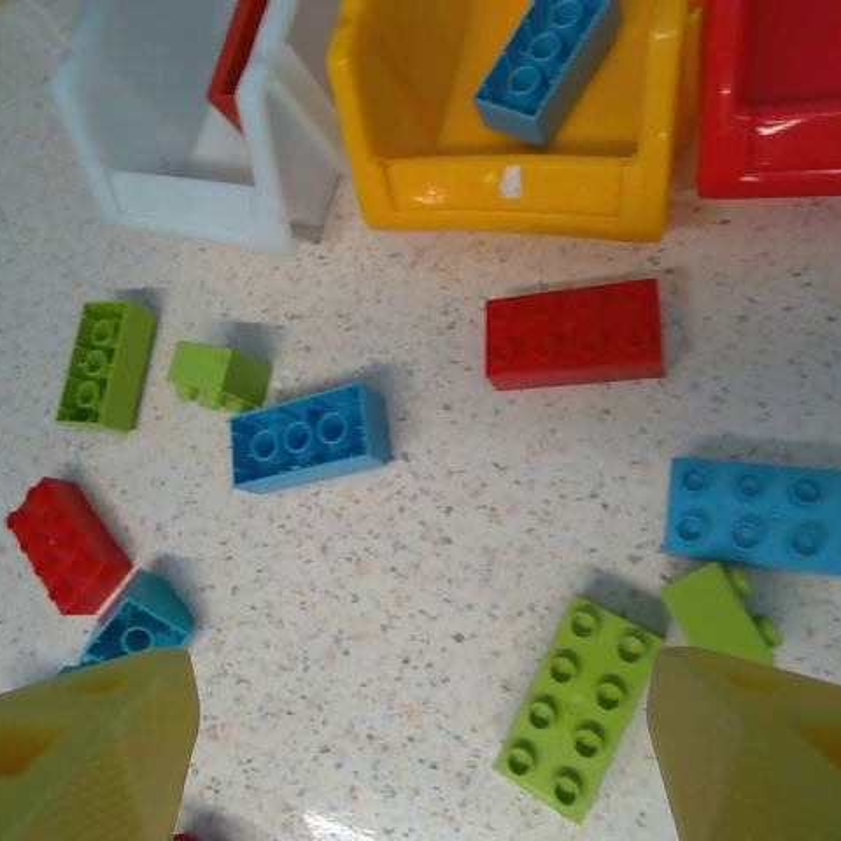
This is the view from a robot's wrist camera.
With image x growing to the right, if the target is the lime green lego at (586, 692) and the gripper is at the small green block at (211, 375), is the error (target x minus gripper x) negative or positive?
Positive
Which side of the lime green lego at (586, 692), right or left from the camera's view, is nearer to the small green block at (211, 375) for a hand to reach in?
Left
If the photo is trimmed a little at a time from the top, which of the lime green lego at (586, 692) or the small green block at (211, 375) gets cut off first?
The small green block
